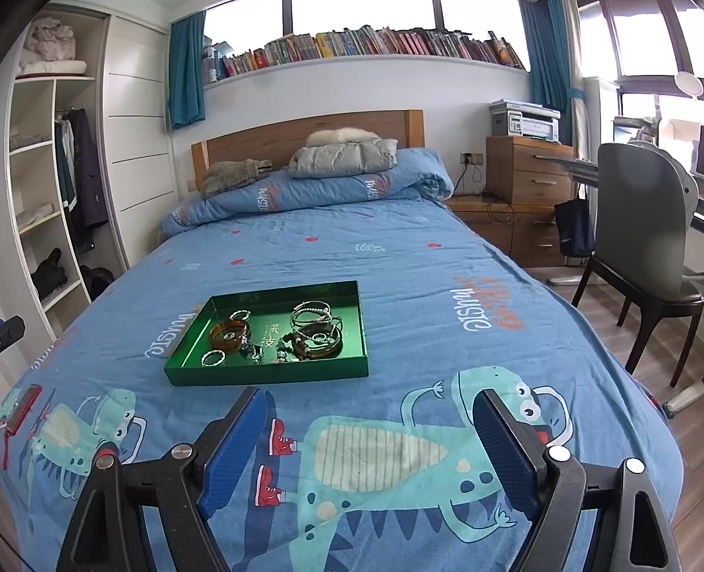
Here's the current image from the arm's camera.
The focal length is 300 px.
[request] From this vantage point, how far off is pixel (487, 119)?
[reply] 168.4cm.
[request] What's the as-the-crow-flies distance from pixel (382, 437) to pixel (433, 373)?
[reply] 11.4cm.
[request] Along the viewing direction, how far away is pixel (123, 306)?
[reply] 66.9cm.
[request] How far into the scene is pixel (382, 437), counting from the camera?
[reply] 28.6cm.
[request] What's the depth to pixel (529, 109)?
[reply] 137.2cm.
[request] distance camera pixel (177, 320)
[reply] 55.2cm.
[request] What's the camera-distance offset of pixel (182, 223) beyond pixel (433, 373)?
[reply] 106.0cm.
